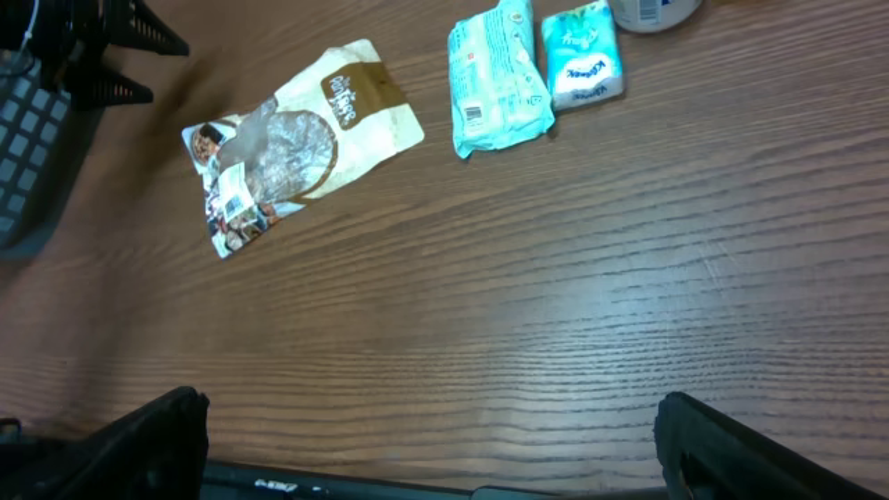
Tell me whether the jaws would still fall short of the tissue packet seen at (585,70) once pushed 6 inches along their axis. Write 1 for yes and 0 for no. 1
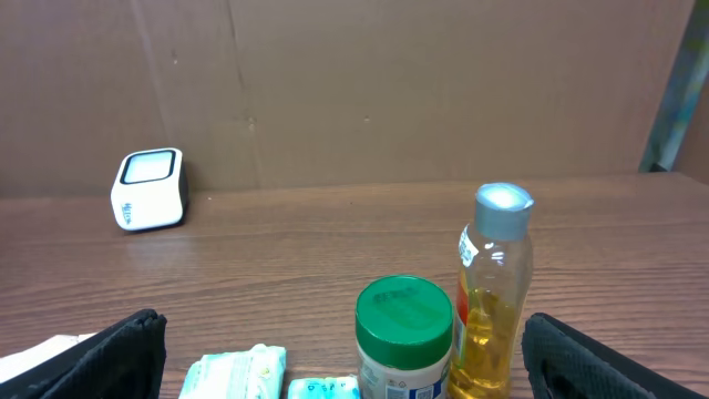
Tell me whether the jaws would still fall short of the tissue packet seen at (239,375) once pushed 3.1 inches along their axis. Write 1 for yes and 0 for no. 1
